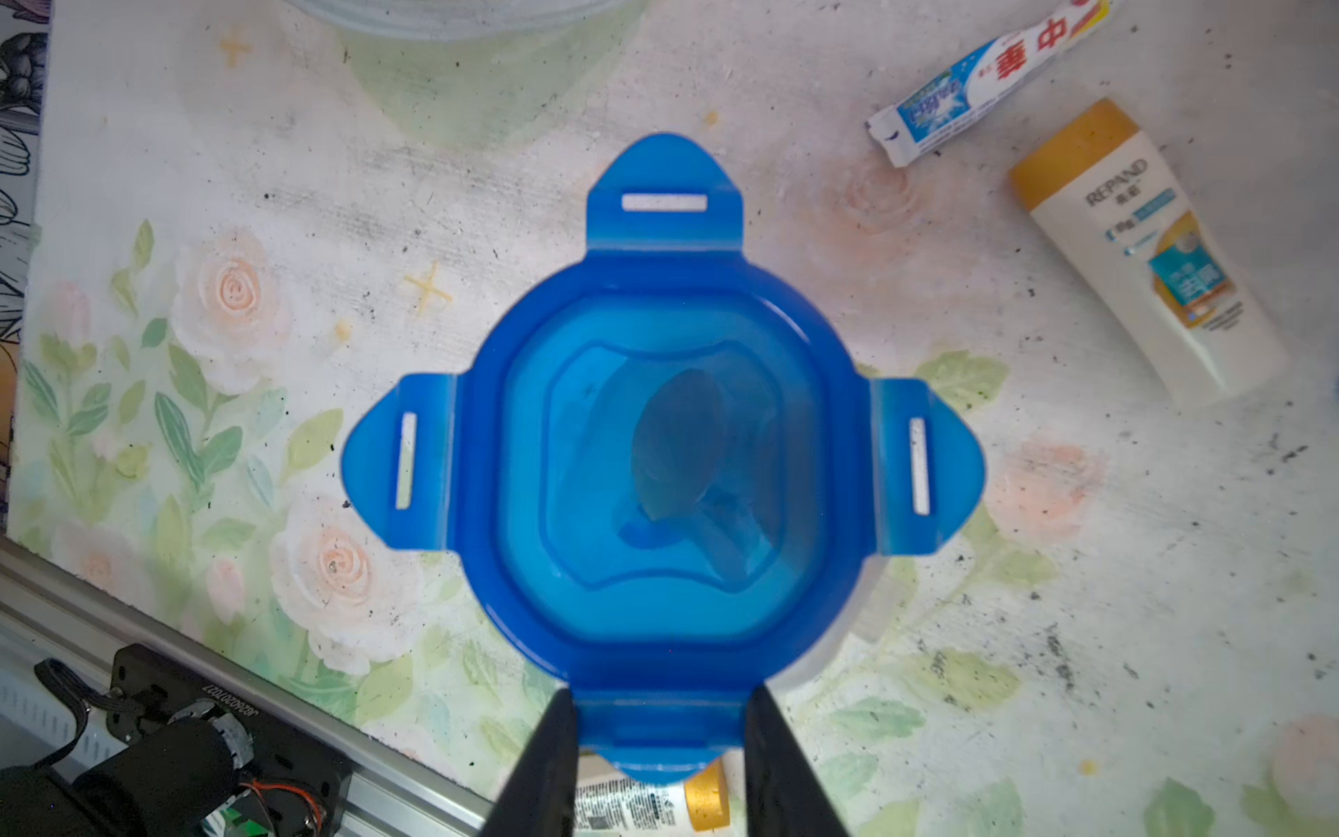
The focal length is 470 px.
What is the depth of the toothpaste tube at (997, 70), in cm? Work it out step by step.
True span ≈ 2.2 cm
Edges: (982, 46), (1011, 91)
Span in the image = √((1011 - 982)² + (91 - 46)²) = 54 px
Depth = focal length × true span / span in the image = 470 × 2.2 / 54 = 19.1 cm
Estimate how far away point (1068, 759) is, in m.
0.23
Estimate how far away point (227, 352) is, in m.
0.30
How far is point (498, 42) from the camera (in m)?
0.25
